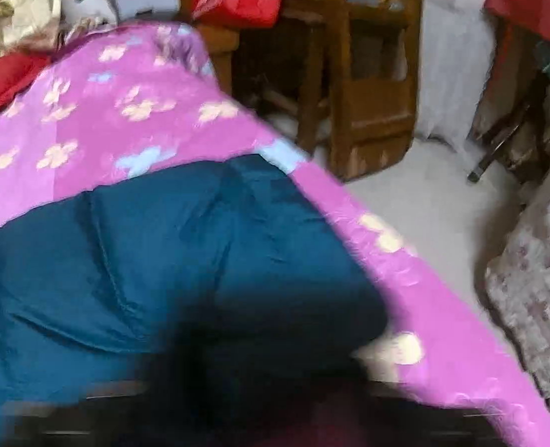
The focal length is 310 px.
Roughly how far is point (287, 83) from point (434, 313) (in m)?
0.837

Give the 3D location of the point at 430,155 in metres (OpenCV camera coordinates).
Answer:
(0.599, -0.268, 1.064)

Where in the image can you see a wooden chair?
(352, 46)

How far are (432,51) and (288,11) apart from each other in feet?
1.734

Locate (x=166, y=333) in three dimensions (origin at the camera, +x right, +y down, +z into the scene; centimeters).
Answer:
(-3.8, 3.8, 9.9)

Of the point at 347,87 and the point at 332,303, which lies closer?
the point at 332,303

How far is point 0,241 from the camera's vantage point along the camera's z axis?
0.115m

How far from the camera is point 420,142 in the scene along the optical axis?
1.115 m

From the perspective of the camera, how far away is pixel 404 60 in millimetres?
798

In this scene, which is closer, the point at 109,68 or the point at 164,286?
the point at 164,286

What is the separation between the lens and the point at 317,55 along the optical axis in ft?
2.216

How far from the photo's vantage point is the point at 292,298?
11.3 centimetres

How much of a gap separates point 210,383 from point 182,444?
2.4 centimetres

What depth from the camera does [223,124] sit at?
23.4cm

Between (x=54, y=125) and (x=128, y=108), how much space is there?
8.1 cm

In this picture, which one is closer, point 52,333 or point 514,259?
point 52,333

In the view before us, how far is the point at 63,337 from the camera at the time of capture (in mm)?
89

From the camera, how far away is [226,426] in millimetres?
88
